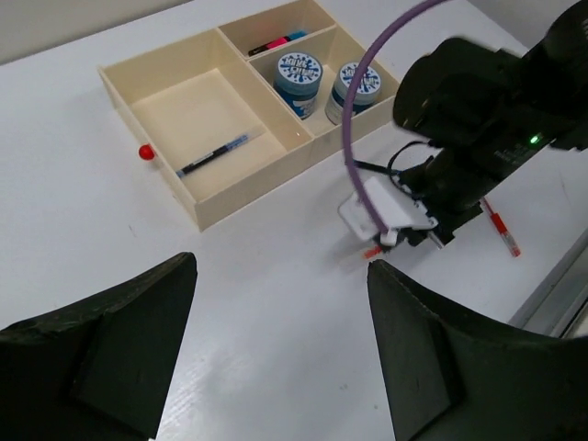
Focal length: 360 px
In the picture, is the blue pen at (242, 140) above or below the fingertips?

above

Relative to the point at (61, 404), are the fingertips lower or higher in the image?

higher

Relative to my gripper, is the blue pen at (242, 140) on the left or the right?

left

